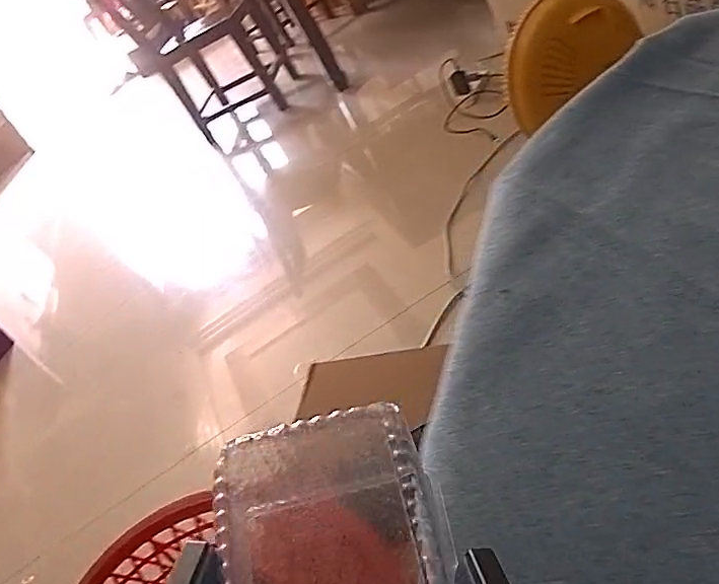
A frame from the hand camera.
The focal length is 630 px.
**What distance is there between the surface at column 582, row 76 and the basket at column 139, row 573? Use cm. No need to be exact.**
About 103cm

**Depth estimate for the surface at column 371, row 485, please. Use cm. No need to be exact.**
About 13cm

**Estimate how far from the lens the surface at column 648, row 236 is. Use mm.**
About 262mm

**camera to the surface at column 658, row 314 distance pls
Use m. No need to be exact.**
About 0.23m

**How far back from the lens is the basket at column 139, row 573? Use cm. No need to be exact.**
About 34cm

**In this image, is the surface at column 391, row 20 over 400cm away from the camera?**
No

